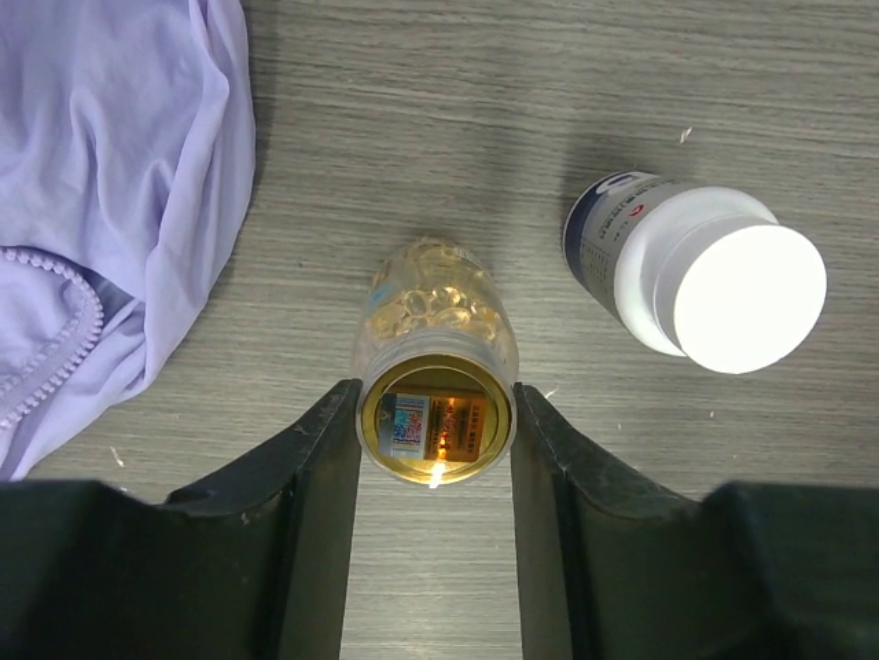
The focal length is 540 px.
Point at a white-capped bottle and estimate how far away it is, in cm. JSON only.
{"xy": [694, 264], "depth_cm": 12.5}
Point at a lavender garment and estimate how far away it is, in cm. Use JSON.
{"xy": [127, 110], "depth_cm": 16.3}
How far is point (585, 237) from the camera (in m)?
0.179
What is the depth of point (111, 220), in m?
0.168
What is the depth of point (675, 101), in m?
0.193
